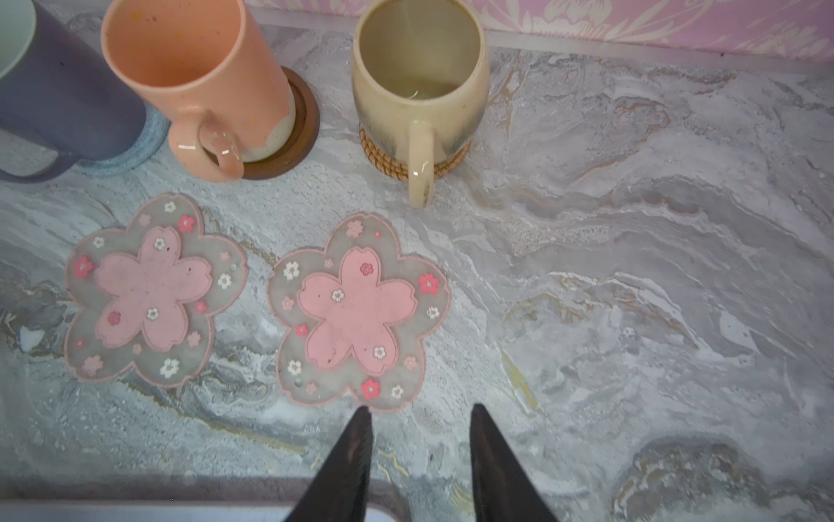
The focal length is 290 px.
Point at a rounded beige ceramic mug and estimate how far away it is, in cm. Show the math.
Location: (441, 109)
Edge pixels: (355, 103), (485, 103)
Size in pixels = 485 - 355 = 130 px
Real size ≈ 9.0 cm
Depth = focal length · real size / size in pixels = 290 · 9.0 / 130 = 20.1 cm
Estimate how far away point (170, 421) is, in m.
0.232
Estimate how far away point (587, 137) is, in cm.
28.2
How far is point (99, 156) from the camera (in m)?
0.261
